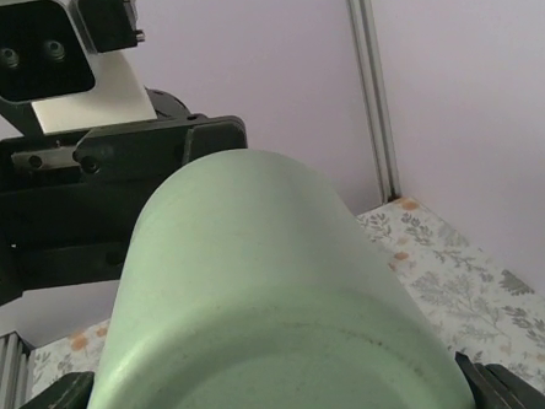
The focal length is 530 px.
Report the point-to-point distance between pixel (x=286, y=41) and pixel (x=253, y=122). Use mm. Reply in plain English.
Answer:
A string stretched from pixel (x=286, y=41) to pixel (x=253, y=122) would measure 141 millimetres.
Report the point-to-point distance between pixel (x=290, y=227) and pixel (x=341, y=396). Use mm. Reply in plain English.
Answer:
A string stretched from pixel (x=290, y=227) to pixel (x=341, y=396) would measure 34 millimetres.
Report the point-to-point distance between pixel (x=232, y=370) and pixel (x=533, y=55). Use mm. Reply in plain English.
Answer:
A string stretched from pixel (x=232, y=370) to pixel (x=533, y=55) would measure 581 millimetres.
Work out how far pixel (x=533, y=55) is from the camera's viewpoint. Use mm. Reply in plain English.
Answer:
The range from the camera to pixel (x=533, y=55) is 551 millimetres.
Pixel (x=286, y=41) or pixel (x=341, y=396), farther from camera? Reply in plain English.
Answer:
Of pixel (x=286, y=41) and pixel (x=341, y=396), the more remote from the camera is pixel (x=286, y=41).
Which is at less depth: pixel (x=290, y=227) or pixel (x=257, y=73)? Reply in plain English.
Answer:
Of the two, pixel (x=290, y=227) and pixel (x=257, y=73), the one nearest the camera is pixel (x=290, y=227).
